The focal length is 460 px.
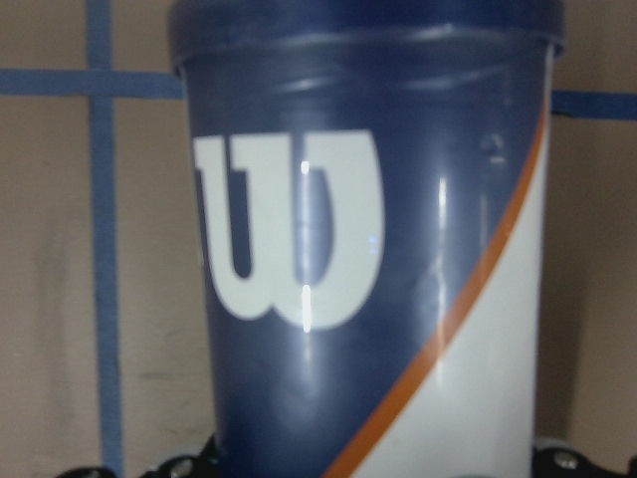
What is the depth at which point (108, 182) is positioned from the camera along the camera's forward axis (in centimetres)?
18.2

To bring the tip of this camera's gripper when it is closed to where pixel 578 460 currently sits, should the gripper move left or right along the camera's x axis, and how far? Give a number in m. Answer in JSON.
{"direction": "right", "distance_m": 0.046}

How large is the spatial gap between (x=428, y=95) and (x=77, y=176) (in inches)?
6.06

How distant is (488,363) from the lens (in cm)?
9.1

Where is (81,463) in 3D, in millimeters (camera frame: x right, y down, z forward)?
(-105, 98, 202)

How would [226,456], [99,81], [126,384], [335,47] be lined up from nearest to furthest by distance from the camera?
1. [335,47]
2. [226,456]
3. [99,81]
4. [126,384]

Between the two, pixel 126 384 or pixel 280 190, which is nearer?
pixel 280 190

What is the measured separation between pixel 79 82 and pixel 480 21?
15.6 cm

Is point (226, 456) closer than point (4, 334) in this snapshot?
Yes

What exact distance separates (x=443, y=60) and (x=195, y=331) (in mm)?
150

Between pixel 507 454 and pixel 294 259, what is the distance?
63 millimetres

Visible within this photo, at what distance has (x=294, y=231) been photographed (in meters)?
0.085

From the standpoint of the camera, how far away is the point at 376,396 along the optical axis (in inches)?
3.48

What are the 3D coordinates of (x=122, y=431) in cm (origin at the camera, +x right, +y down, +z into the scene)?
(-8.5, 8.3, 19.9)

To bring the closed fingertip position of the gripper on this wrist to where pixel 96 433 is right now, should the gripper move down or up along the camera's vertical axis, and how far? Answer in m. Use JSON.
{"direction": "down", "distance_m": 0.026}

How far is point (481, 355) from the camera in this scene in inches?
3.52

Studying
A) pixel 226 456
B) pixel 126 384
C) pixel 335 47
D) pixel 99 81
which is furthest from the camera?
pixel 126 384

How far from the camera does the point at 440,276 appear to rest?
0.279ft

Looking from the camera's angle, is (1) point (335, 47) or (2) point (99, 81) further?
(2) point (99, 81)

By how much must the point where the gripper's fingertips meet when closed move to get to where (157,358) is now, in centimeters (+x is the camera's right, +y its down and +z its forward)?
(-8.0, -0.8, 3.3)

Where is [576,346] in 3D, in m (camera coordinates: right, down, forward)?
(0.104, 0.043, 0.186)

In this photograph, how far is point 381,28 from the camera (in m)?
0.076

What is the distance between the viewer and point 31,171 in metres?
0.182

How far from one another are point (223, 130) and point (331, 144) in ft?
0.072

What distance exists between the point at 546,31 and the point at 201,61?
0.217 feet

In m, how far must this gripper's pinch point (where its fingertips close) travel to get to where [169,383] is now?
0.083

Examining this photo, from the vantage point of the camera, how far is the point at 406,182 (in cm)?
8.1
